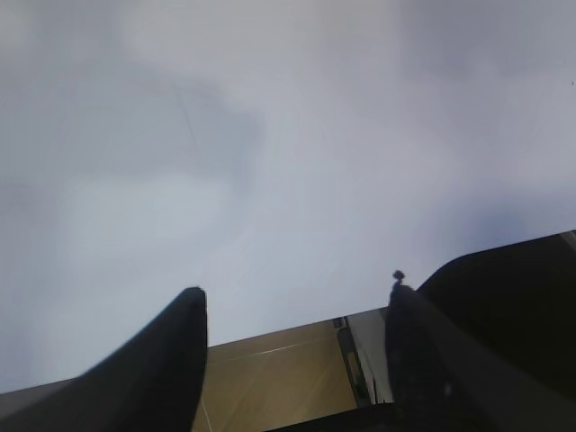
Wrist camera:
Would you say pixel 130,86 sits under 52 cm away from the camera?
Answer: Yes
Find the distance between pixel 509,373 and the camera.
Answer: ~7.8 cm
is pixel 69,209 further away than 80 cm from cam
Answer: No
